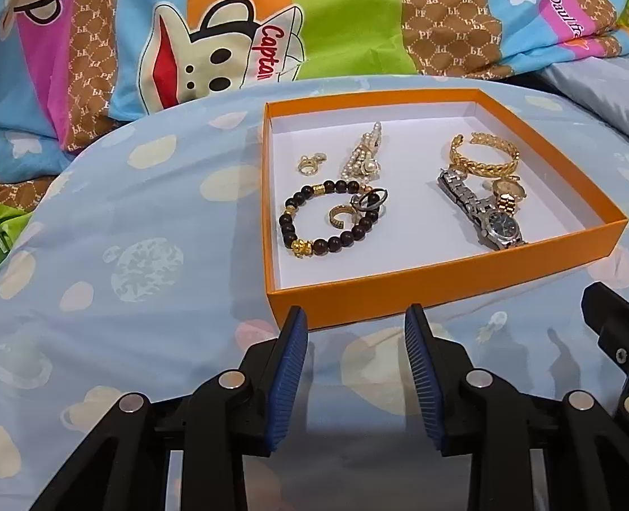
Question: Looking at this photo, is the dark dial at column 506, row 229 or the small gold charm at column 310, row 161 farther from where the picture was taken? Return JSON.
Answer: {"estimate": "small gold charm"}

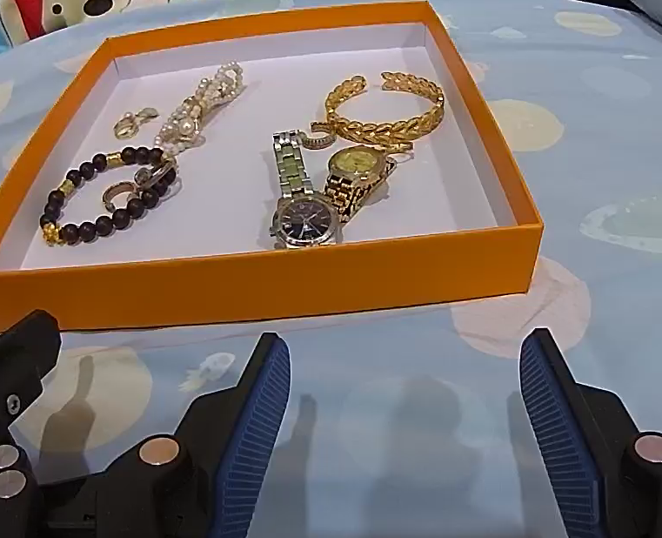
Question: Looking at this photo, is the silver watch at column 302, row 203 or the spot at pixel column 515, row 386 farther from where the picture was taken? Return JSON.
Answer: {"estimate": "silver watch at column 302, row 203"}

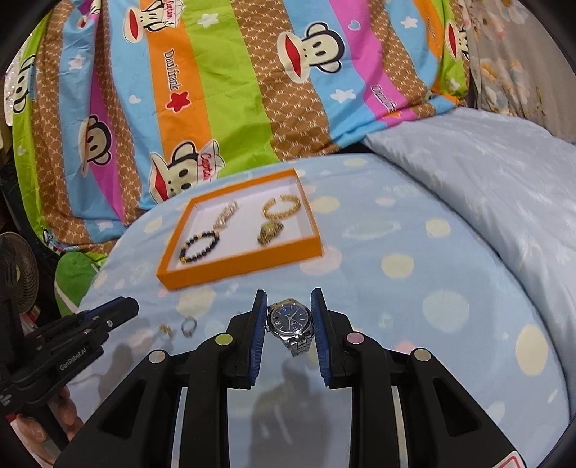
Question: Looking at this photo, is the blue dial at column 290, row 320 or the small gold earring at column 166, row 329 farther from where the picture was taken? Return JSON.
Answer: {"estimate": "small gold earring"}

